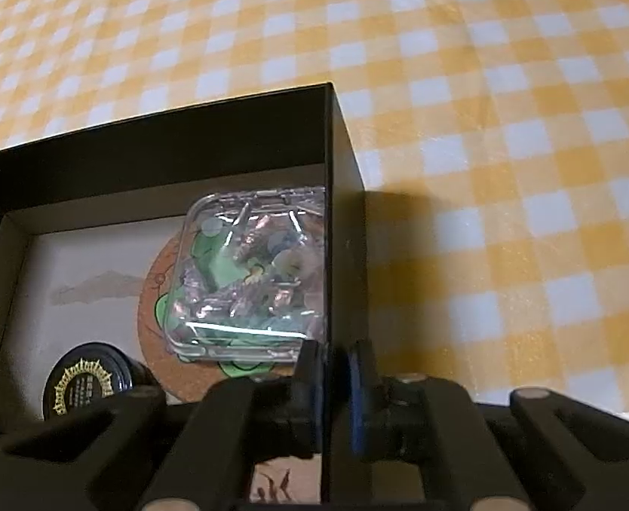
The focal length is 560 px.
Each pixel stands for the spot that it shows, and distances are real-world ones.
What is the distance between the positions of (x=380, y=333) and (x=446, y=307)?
0.028 meters

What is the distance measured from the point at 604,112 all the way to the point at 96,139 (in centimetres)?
23.1

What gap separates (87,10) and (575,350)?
42.5 centimetres

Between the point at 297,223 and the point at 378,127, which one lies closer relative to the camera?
the point at 297,223

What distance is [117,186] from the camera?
0.251m

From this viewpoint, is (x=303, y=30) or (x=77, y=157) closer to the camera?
(x=77, y=157)

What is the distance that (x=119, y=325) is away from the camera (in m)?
0.248

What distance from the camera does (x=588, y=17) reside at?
0.868 feet

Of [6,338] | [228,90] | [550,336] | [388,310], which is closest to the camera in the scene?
[550,336]

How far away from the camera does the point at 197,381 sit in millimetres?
216

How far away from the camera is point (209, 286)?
22.5cm

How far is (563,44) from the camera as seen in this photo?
10.22 inches

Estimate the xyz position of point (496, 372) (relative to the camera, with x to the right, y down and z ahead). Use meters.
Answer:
(0.066, 0.044, 0.197)

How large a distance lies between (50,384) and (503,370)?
0.596ft

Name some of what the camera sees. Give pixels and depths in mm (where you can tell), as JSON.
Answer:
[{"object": "clear plastic case", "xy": [252, 270]}, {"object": "gold emblem", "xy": [87, 387]}, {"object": "round cork coaster", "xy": [158, 285], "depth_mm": 245}, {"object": "black open box", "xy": [148, 142], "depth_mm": 225}]

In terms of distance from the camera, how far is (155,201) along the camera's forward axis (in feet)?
0.849

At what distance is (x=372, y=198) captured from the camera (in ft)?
0.806

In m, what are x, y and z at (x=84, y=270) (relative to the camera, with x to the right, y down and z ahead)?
(-0.117, 0.009, 0.268)
